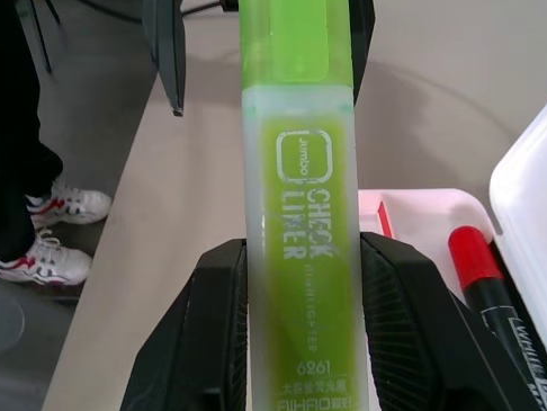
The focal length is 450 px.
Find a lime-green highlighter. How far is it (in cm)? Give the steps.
Position in the image: (299, 194)
Opposite edges: (246, 201), (357, 198)
Apparent span = √((357 − 246)² + (201 − 198)²) = 111 px
Physical span ≈ 2.3 cm
Depth = focal length × physical span / apparent span = 450 × 2.3 / 111 = 9.3 cm
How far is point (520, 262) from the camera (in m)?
0.18
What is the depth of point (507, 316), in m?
0.16
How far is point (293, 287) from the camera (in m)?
0.09
